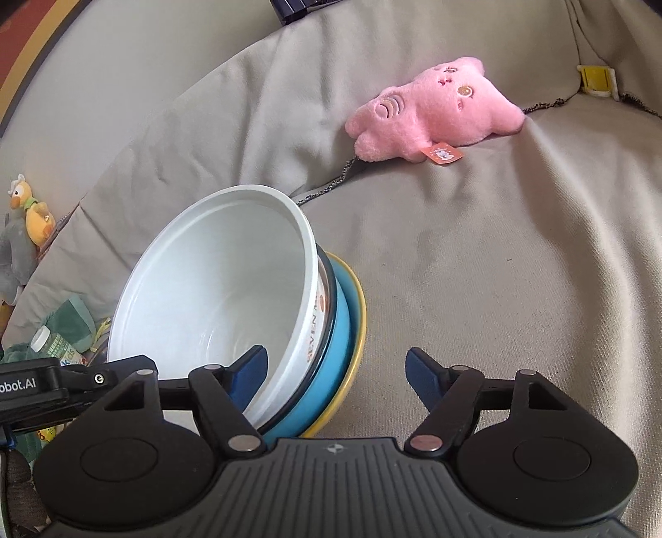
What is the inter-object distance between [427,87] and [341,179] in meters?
0.187

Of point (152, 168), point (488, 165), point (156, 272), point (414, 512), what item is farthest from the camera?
point (152, 168)

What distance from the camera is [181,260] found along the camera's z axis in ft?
0.546

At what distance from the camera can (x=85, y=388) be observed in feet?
0.345

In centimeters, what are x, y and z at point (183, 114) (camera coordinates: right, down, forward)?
(-25.6, -27.8, 42.1)

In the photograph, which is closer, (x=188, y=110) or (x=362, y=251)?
(x=362, y=251)

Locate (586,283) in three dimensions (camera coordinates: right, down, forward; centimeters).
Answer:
(16.1, 0.3, 15.1)

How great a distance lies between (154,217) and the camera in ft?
1.696

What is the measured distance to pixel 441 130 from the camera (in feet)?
1.157

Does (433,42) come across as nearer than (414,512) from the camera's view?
No

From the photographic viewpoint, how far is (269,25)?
1.686ft

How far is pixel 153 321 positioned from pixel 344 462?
14.9 cm

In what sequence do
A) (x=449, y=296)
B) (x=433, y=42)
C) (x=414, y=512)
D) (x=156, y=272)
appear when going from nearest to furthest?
(x=414, y=512), (x=156, y=272), (x=449, y=296), (x=433, y=42)

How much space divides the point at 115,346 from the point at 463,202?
0.977 ft

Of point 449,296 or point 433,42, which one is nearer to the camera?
point 449,296

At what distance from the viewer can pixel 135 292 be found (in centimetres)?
15.4

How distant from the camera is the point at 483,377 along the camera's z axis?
0.084 meters

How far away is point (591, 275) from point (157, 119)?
617mm

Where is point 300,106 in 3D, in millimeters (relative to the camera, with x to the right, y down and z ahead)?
(-56, -267, 424)

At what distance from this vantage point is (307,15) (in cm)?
35.3

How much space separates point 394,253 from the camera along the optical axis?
10.78 inches

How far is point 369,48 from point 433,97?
0.151 m

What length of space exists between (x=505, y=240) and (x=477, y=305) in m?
0.065
